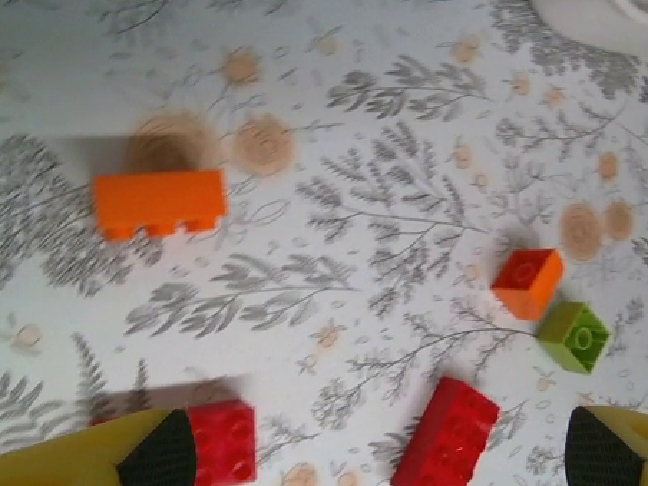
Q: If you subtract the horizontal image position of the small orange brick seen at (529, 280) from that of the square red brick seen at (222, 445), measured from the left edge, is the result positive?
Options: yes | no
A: no
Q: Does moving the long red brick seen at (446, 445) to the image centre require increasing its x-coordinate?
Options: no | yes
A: no
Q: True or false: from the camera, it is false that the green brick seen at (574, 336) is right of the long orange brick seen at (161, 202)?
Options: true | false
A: false
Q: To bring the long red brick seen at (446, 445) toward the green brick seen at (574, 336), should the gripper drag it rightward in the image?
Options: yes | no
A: yes
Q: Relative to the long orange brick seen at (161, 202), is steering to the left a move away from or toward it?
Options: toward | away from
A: toward
